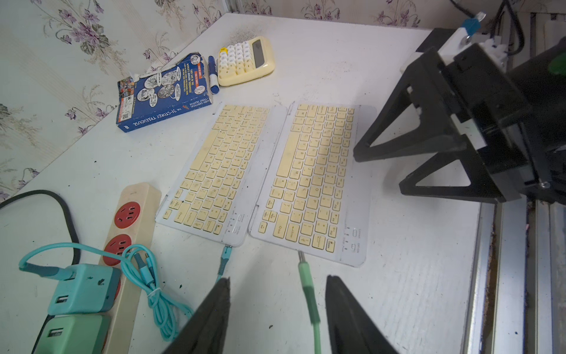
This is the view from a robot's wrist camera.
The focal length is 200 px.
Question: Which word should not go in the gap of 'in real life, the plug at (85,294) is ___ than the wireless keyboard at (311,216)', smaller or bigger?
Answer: Bigger.

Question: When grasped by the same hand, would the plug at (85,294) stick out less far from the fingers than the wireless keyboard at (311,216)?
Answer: Yes.

